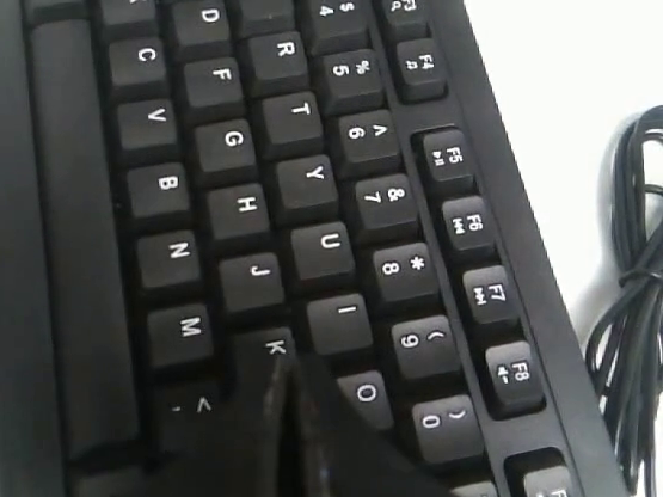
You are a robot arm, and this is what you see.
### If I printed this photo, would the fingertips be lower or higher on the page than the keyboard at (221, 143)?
In the photo, the fingertips appear lower than the keyboard at (221, 143).

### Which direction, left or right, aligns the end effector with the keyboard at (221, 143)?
Looks like left.

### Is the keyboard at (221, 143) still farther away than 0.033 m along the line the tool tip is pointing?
Yes

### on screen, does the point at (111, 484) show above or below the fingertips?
In the image, the point at (111, 484) is below the fingertips.

